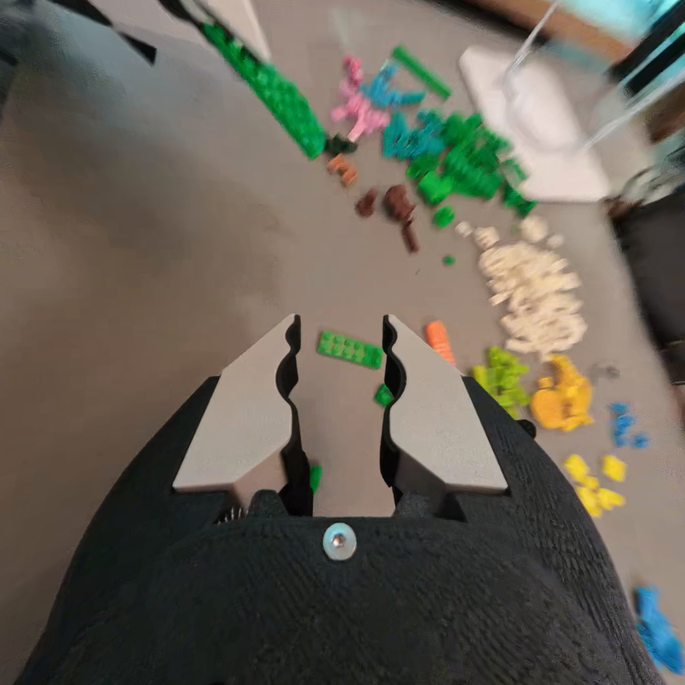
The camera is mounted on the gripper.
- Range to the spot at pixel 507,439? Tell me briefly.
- Looks like 0.073 meters.
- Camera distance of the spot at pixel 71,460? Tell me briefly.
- Looks like 0.149 meters.
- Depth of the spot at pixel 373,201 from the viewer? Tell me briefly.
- Somewhere near 0.251 meters.
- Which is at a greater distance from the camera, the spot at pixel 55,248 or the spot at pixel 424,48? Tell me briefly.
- The spot at pixel 424,48, by depth.
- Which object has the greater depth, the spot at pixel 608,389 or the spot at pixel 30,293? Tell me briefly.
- The spot at pixel 608,389 sits farther back.
